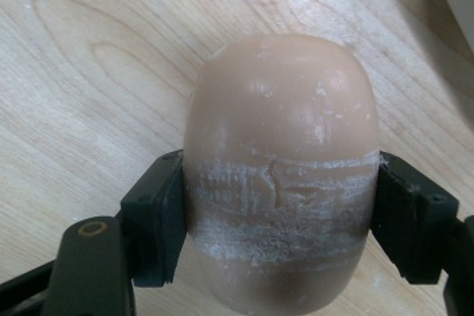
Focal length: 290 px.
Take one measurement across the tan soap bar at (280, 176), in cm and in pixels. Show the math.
Real span ~ 5.1 cm
Edge pixels: (184, 176), (376, 176)
Span in the image = 376 - 184 = 192 px
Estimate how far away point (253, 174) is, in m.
0.068
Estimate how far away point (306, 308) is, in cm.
8.0
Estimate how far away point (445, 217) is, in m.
0.067
